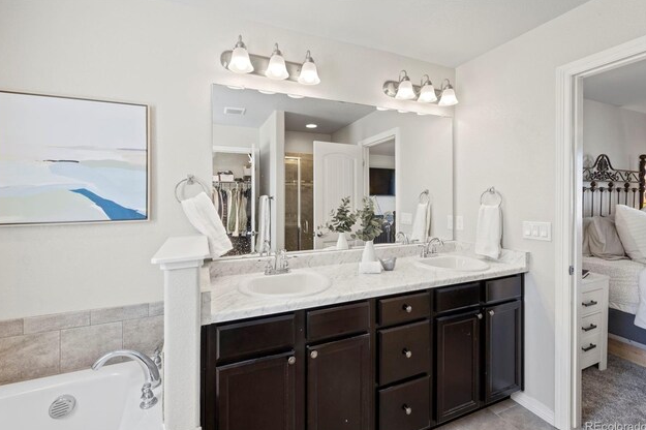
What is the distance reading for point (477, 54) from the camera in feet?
7.57

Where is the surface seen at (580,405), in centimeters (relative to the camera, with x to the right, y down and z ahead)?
(156, 116, 185)

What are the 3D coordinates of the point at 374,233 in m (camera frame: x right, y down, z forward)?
(0.34, 0.12, 2.02)

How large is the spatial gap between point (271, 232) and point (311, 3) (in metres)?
1.36

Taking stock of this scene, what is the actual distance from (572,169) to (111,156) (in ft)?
8.45

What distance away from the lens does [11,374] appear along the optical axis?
141cm

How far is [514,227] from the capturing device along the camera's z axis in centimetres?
214

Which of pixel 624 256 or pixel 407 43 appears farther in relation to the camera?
pixel 624 256

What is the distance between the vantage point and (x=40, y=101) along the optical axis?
1.45 m

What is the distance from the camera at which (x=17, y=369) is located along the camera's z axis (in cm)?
142

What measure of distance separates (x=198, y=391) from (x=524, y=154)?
7.56 feet

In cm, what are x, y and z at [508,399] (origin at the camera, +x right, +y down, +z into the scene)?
(128, 127, 211)

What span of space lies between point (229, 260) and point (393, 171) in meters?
1.39

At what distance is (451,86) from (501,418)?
2373 mm

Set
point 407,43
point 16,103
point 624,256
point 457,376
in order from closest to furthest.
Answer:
point 16,103 < point 457,376 < point 407,43 < point 624,256

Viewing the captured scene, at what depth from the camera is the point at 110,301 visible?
159 centimetres

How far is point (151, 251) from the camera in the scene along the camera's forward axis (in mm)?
1669

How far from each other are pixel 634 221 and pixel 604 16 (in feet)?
7.22

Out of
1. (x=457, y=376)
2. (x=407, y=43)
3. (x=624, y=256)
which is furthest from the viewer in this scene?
(x=624, y=256)

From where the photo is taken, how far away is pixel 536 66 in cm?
198

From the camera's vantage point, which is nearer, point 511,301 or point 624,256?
point 511,301

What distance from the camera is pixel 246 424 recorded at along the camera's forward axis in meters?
1.29

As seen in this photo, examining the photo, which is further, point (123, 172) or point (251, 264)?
point (251, 264)
